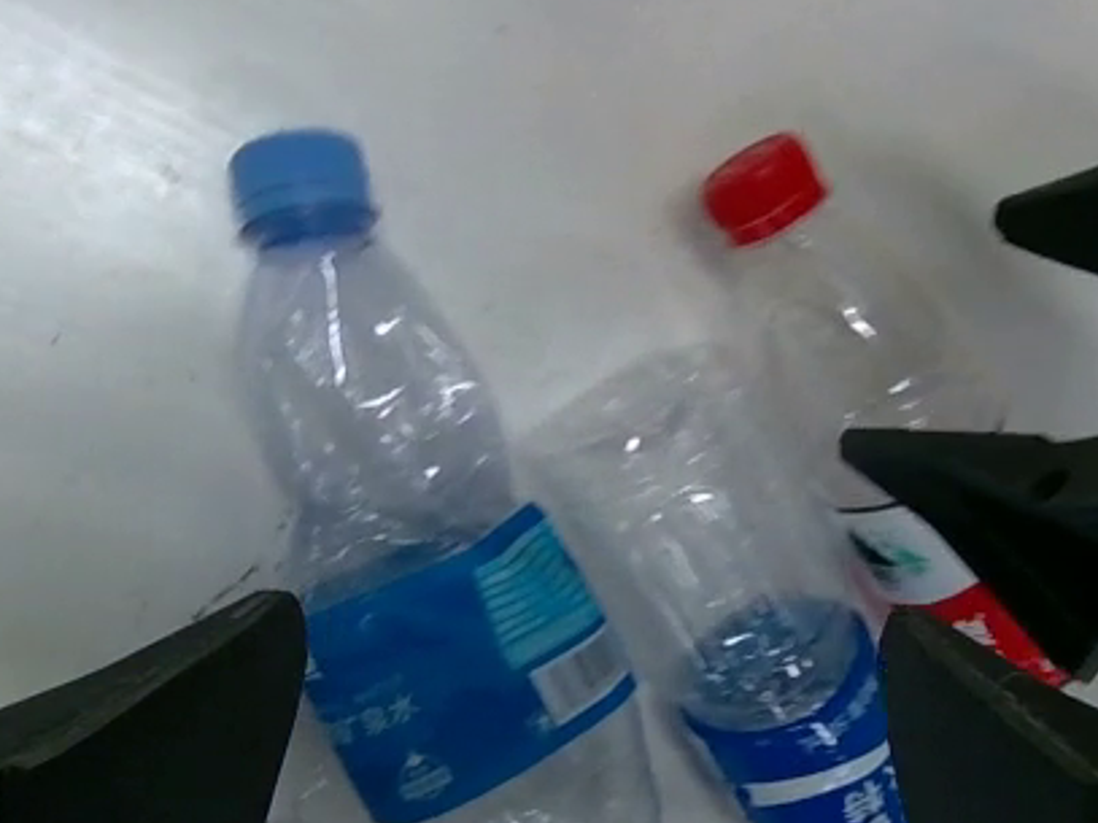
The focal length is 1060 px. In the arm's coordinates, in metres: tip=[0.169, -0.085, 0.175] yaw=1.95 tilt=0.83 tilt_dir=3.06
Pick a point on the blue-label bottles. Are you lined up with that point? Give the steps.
Blue-label bottles: at (454, 659)
Going straight down, the gripper lands at: (377, 493)
Gap right in the image ≈ 0.015 m
Gap up in the image ≈ -0.043 m
Image right, in the arm's axes = (cos(yaw), sin(yaw)) = (cos(1.95), sin(1.95)) = (-0.370, 0.929)
Image up, in the arm's axes = (-sin(yaw), cos(yaw)) = (-0.929, -0.370)
Move = gap right * image right + gap up * image up = 0.015 * (-0.370, 0.929) + (-0.043) * (-0.929, -0.370) = (0.034, 0.030) m
Target = tip + move = (0.169, -0.085) + (0.034, 0.030) = (0.203, -0.055) m
Length of the move = sqrt(0.034^2 + 0.030^2) = 0.045 m
Lined up (within 0.02 m)? 0.045 >= 0.02, so no
